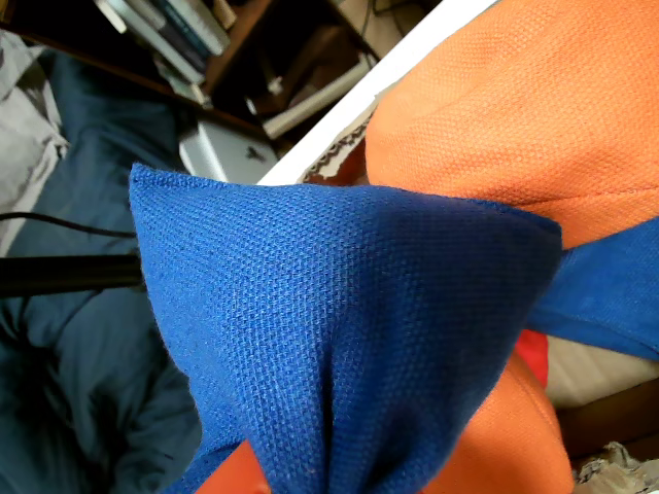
**What's the depth of the surface at column 41, row 456 in this frame?**
Around 44.6 cm.

**Could you estimate how far the surface at column 391, row 102 is from the camera?**
Close to 9.8 cm.

**Please report the distance between the lens and the surface at column 615, row 472.**
Looks like 10.3 cm.

**What distance is the surface at column 419, row 47 from the camera at?**
20.2 cm.

**Compute the depth of the surface at column 139, row 120 in camera coordinates.**
That's 61.8 cm.

**How far does the camera sit from the surface at column 431, row 139?**
Its depth is about 7.7 cm.

**What's the range from the camera to the surface at column 15, row 133?**
It's about 64.3 cm away.

